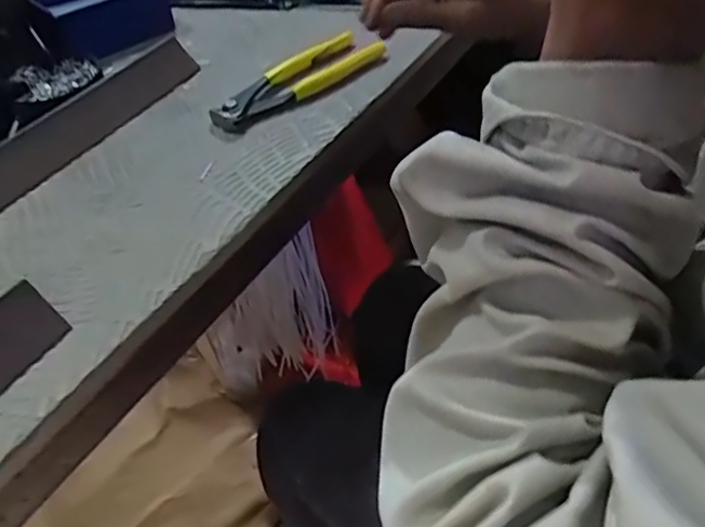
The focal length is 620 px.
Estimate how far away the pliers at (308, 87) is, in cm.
48.5
